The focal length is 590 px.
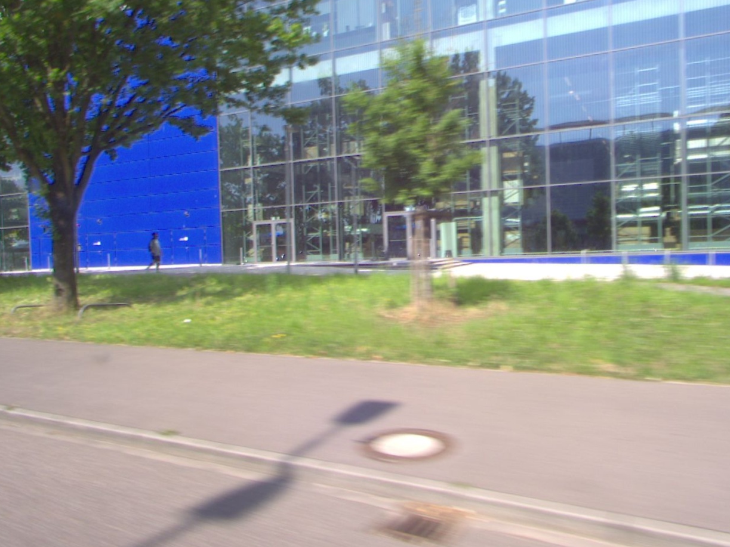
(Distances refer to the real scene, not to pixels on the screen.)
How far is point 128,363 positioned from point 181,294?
8.60 metres

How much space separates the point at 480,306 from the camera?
11338mm

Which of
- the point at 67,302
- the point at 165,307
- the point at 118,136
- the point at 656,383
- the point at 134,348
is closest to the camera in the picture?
the point at 656,383

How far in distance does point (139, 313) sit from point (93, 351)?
4.52 meters

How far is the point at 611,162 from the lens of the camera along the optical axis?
23916 millimetres

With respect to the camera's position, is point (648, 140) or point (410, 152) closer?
point (410, 152)

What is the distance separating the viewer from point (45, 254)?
4100 centimetres

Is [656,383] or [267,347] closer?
[656,383]

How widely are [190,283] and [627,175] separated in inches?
691

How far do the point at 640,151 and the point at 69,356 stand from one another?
22.1m

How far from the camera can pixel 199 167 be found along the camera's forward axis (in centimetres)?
3434

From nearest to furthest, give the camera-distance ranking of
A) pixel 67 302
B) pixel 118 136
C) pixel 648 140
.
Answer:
pixel 67 302, pixel 118 136, pixel 648 140

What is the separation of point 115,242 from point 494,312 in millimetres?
33106

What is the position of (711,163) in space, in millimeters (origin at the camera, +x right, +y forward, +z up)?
(13546, 22218, 4118)

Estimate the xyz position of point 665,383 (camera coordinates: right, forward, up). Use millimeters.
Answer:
(3161, 6007, -1118)

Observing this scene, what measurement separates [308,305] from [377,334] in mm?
3381

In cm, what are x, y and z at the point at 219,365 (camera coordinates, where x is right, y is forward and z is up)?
(-192, 793, -118)

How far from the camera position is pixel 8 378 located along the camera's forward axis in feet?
25.1

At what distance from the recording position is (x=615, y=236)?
23.9m

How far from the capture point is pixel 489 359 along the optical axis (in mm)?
7138

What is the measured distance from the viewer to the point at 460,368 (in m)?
7.01

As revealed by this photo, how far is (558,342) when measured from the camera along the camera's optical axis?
7.79m
